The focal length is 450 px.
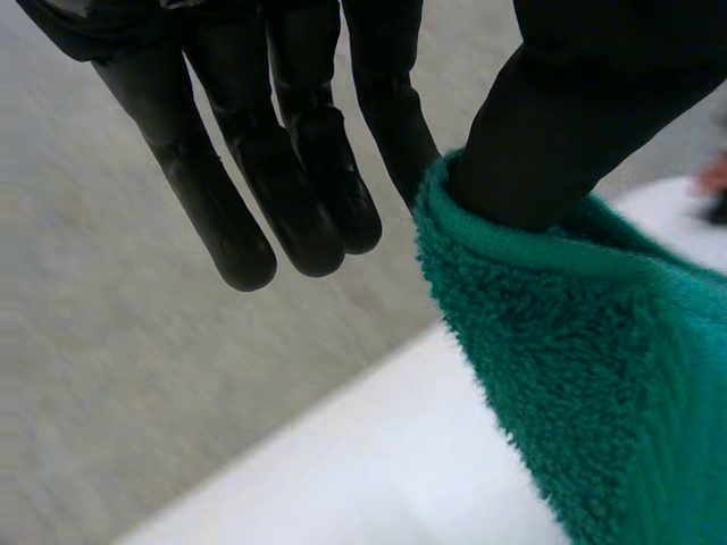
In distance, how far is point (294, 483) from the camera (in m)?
0.496

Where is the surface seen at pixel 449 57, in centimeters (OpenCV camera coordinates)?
(14.2, -36.8, 74.4)

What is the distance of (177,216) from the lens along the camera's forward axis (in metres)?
0.608

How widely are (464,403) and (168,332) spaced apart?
1.317ft

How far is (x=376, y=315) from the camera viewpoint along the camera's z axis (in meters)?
0.711

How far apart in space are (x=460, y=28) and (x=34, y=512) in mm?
943

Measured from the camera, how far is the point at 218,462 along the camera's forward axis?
63.4 cm

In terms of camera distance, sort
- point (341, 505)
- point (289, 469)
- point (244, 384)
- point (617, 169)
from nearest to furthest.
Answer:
point (341, 505), point (289, 469), point (244, 384), point (617, 169)

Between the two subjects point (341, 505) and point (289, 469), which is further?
point (289, 469)

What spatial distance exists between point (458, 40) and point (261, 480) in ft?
2.425

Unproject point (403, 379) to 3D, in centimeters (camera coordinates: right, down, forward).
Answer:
(5.3, 14.0, 60.4)

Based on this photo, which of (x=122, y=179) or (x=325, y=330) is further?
(x=325, y=330)

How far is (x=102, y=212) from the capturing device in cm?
57.7

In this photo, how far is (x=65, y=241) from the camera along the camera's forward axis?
1.847 ft

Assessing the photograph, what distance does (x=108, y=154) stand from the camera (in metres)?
0.578

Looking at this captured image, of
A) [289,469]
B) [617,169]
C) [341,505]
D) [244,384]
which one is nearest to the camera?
[341,505]

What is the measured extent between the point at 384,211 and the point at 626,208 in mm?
446

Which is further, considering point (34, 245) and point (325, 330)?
point (325, 330)

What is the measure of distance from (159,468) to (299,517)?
28.0cm

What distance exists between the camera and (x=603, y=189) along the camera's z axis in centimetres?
86.5

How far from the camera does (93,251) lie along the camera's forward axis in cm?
57.5

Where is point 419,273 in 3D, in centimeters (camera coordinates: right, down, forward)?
(9.0, -0.5, 73.4)

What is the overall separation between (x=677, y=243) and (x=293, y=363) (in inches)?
21.49
